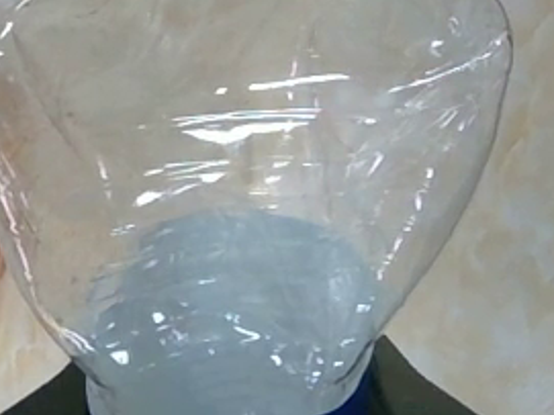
**So how far away from us is the surface at [281, 142] in this picture?**
0.089 m

**Camera distance of the surface at [115, 268]?**
0.087 m

**How far is the surface at [356, 150] from the surface at [236, 19]?**
0.018 m

